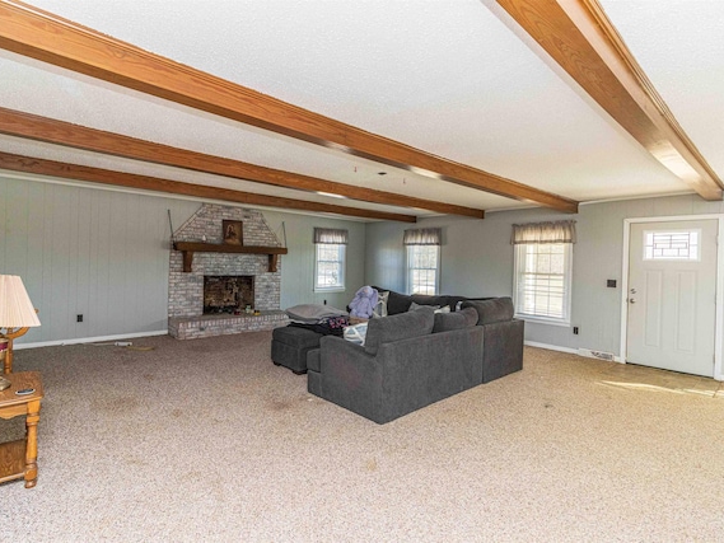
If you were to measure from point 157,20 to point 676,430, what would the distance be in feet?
15.0

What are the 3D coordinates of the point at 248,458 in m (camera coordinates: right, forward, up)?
(-0.77, 2.69, -1.27)

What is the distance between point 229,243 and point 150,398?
402 cm

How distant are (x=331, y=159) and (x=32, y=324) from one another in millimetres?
2860

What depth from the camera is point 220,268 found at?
7.29 metres

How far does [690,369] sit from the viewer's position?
5.28 metres

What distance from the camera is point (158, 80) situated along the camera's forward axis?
2028mm

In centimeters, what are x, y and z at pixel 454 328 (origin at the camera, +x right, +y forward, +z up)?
(95, 416, -59)

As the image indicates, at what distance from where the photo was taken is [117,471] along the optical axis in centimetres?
246

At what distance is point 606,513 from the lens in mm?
2241

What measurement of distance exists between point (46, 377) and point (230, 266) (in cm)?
360

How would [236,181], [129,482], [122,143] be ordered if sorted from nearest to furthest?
1. [129,482]
2. [122,143]
3. [236,181]

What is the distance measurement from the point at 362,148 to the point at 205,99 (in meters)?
1.27

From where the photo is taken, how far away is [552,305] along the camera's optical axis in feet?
21.4

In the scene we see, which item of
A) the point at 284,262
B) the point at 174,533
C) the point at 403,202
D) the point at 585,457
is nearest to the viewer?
the point at 174,533

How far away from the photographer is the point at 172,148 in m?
3.72

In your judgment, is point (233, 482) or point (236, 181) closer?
point (233, 482)

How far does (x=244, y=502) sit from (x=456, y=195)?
484 centimetres

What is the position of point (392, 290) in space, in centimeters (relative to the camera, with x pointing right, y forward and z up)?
(67, 902, -43)

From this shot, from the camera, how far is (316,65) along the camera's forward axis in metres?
2.09

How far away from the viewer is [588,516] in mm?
2204

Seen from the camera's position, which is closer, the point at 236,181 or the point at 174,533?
the point at 174,533
